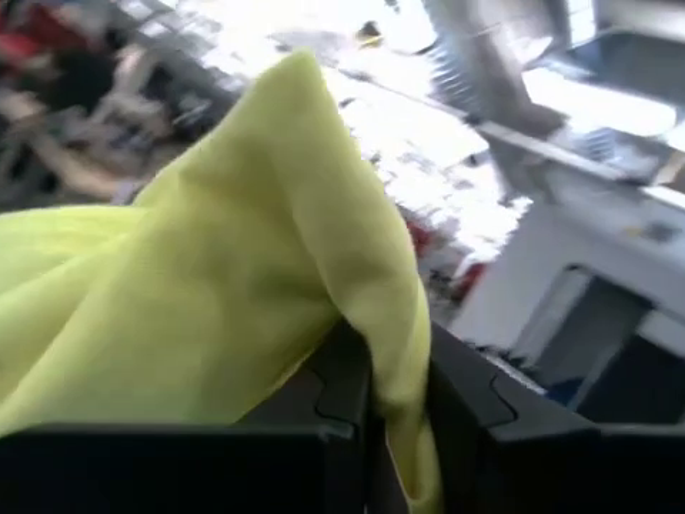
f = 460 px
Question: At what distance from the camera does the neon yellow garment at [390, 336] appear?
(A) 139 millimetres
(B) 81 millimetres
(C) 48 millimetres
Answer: (B) 81 millimetres

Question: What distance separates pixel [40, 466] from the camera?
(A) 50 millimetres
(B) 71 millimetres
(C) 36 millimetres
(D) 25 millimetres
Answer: (C) 36 millimetres

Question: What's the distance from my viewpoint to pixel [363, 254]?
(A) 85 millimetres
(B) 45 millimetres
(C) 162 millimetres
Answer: (A) 85 millimetres

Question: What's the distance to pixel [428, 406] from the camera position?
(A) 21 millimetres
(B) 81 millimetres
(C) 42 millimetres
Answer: (B) 81 millimetres

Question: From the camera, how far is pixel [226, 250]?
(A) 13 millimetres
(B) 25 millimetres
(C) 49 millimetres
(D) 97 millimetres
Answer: (D) 97 millimetres

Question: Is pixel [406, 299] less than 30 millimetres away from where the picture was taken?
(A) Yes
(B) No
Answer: (B) No

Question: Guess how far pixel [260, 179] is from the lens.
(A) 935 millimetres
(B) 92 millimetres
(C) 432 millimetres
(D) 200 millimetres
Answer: (B) 92 millimetres

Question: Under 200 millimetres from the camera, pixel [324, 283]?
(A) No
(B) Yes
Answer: (B) Yes

